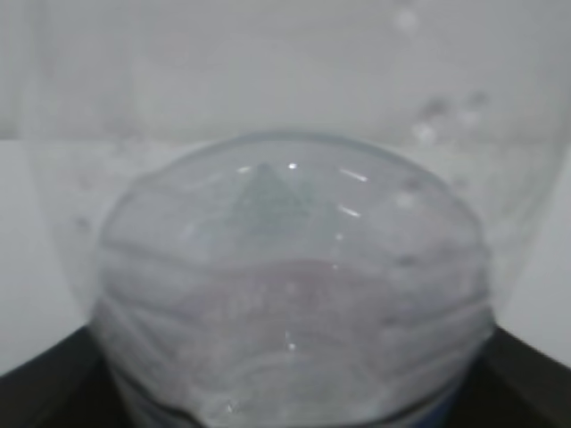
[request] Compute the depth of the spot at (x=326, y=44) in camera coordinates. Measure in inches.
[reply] 11.9 in
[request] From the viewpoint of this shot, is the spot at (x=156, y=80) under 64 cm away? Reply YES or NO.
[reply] YES
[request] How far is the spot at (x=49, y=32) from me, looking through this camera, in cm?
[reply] 29.5 cm
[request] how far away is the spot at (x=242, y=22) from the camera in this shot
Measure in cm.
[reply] 29.6 cm
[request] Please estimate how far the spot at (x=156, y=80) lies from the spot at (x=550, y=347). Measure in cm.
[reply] 28.2 cm
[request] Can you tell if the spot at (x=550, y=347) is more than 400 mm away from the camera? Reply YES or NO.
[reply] NO
